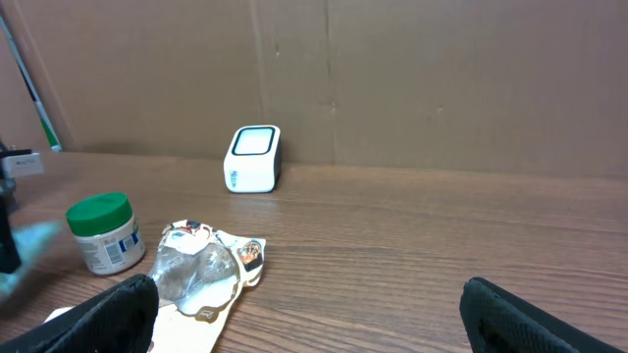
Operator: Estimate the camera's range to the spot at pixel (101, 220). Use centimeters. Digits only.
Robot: 36.4
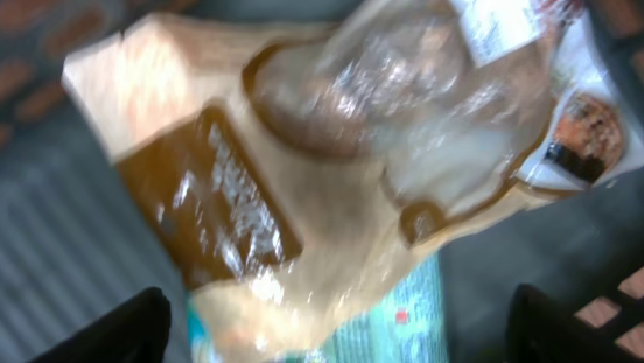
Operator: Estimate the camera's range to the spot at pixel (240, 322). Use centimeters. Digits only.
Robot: 16.4
